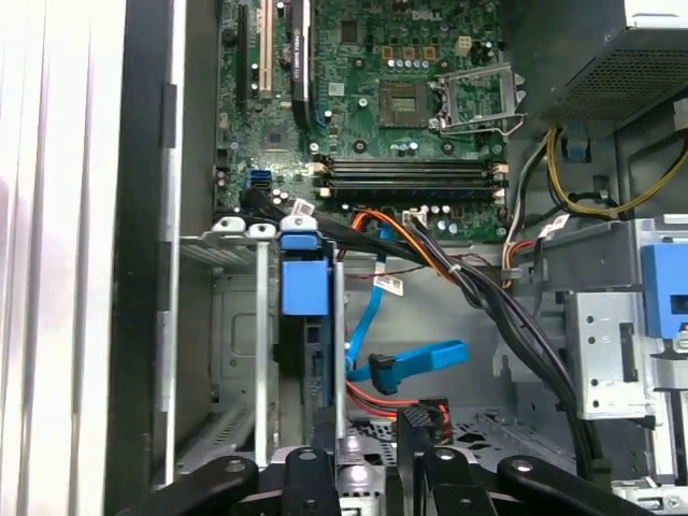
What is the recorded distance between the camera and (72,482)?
33.8 cm

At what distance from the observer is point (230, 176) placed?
35.3 centimetres

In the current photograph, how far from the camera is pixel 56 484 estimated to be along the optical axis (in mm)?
336

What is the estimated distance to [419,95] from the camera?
0.36m

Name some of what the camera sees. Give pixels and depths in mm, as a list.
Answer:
- disk (313, 354): 209 mm

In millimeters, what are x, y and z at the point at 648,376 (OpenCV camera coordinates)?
(150, 55, 206)

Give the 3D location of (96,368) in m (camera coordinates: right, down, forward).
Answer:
(-0.203, 0.086, 0.348)

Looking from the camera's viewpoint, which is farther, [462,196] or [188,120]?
[462,196]

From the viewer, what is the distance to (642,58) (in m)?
0.26

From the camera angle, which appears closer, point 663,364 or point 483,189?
point 663,364

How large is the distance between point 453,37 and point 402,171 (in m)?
0.14

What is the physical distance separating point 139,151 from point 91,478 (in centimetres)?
28.9

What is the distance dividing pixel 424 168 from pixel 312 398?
0.22 meters

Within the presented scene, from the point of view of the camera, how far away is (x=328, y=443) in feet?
0.43

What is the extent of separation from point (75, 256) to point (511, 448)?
1.212 feet

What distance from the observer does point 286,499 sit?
0.09m

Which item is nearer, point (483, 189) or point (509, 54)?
point (483, 189)

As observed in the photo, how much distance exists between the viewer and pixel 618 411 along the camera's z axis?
203mm
